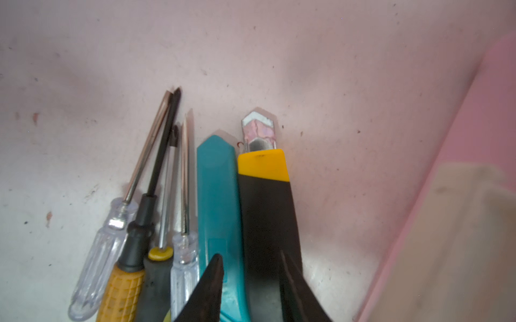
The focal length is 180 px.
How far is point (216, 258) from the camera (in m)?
0.088
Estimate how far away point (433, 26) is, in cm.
10.9
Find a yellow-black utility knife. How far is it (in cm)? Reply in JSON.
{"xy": [265, 208], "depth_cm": 10.6}
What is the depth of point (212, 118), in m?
0.117
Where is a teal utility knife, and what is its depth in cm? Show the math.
Location: (218, 195)
Edges: (198, 231), (241, 227)
Apparent span = √((241 − 198)² + (231 − 227)²) = 43 px
True span ≈ 2.6 cm
Depth = focal length × true span ÷ apparent span = 180 × 2.6 ÷ 43 = 10.9 cm
